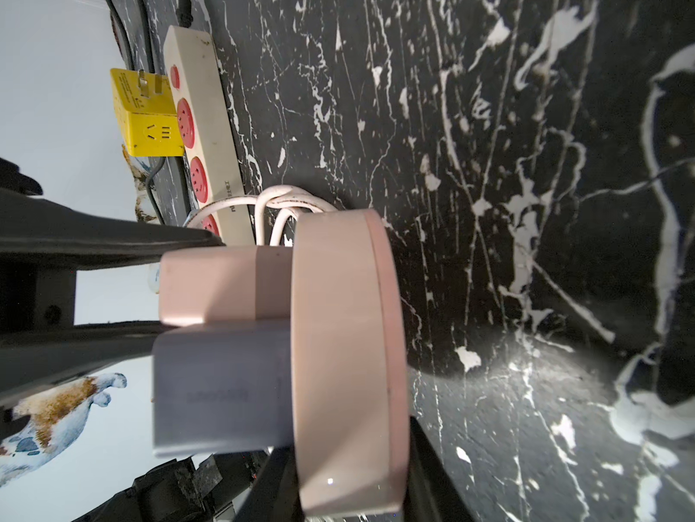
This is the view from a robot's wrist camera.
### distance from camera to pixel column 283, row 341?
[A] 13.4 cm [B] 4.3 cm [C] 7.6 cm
C

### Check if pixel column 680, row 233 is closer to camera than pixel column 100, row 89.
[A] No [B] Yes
B

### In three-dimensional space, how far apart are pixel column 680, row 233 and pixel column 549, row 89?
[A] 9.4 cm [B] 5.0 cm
B

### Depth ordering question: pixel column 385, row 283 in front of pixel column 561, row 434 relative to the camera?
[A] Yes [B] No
A

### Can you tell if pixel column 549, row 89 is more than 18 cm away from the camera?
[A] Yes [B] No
B

